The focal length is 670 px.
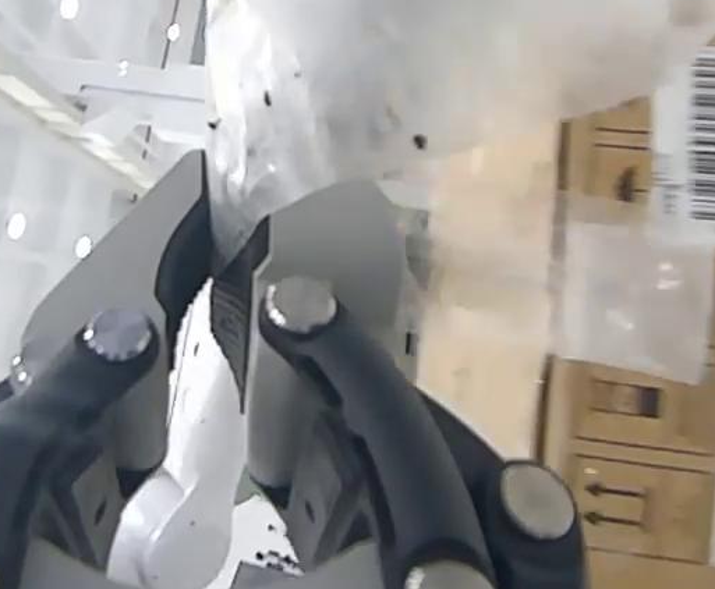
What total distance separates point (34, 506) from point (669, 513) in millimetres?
254

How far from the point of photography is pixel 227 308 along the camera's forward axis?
4.67 inches

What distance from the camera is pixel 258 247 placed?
0.105 m

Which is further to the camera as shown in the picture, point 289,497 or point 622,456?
point 622,456

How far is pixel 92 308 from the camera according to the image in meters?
0.092

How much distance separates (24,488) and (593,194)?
0.237m

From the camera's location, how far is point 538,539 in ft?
0.245

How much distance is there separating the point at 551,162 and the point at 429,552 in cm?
22.5

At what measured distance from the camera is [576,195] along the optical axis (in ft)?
0.867

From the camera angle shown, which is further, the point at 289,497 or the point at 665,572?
the point at 665,572

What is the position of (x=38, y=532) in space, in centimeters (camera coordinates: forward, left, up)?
(6.8, 3.3, -2.5)

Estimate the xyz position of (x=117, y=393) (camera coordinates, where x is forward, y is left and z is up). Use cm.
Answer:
(8.1, 3.0, -1.2)

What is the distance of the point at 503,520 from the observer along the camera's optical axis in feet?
0.249

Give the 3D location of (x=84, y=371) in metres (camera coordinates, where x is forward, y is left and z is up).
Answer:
(0.081, 0.034, -0.010)

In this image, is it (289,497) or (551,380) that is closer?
(289,497)

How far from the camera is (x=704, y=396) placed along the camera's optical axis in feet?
0.884

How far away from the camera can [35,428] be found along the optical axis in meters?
0.073

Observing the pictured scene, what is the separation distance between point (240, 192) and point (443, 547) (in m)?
0.058

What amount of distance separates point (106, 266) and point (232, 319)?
27 mm

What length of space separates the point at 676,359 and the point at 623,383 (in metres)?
0.021

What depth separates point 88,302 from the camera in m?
0.092
